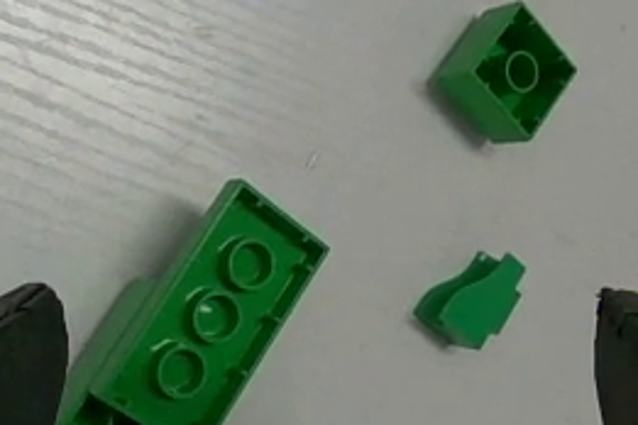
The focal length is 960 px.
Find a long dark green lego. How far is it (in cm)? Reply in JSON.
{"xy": [174, 374], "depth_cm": 23.9}
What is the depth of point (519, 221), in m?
0.328
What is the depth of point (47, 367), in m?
0.143
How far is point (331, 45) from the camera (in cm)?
29.1
